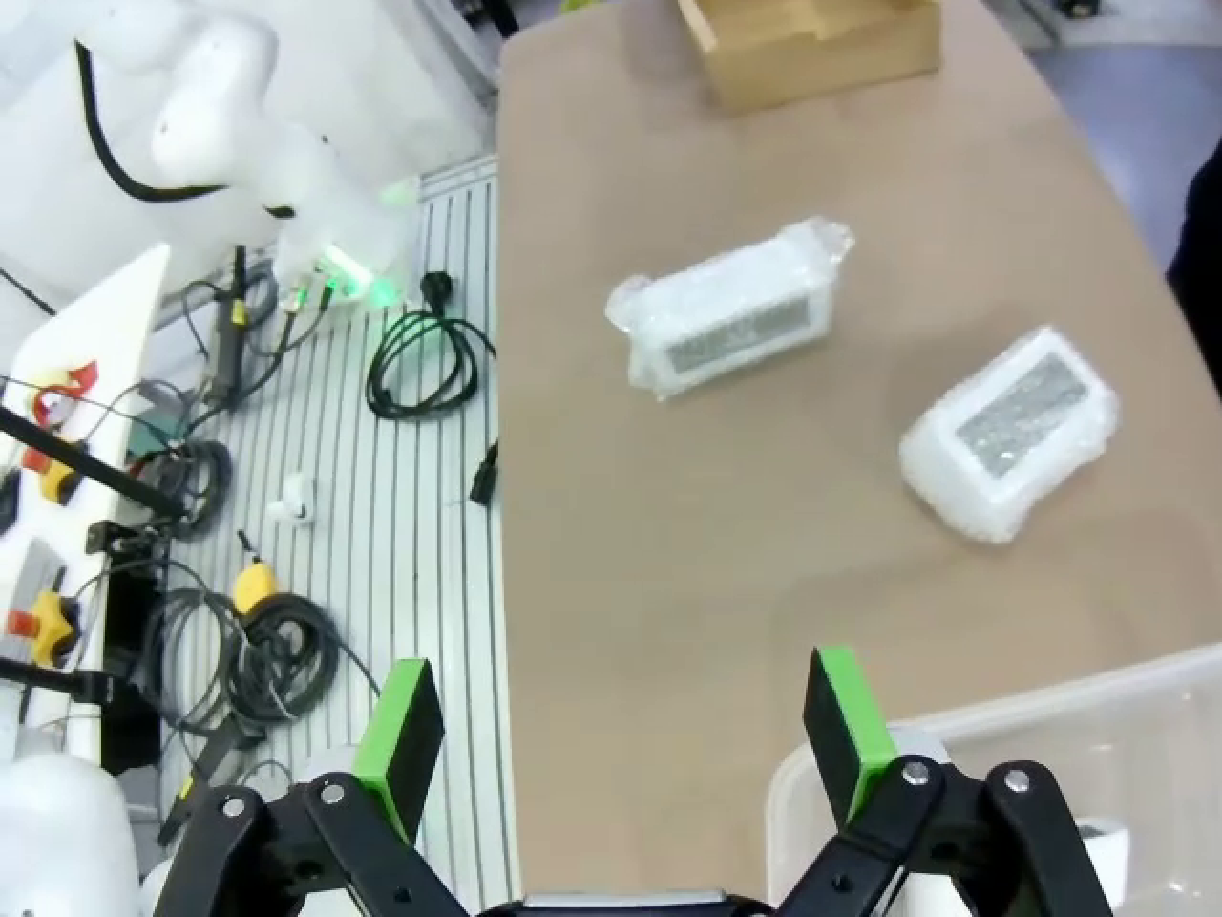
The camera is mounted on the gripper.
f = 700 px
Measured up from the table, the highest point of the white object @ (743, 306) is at 3.2 inches.
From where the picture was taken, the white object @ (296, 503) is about 30.0 inches away.
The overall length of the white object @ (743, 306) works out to 6.1 inches.
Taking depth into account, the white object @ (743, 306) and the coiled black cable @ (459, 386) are 16.2 inches apart.
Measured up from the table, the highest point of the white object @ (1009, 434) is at 2.8 inches.
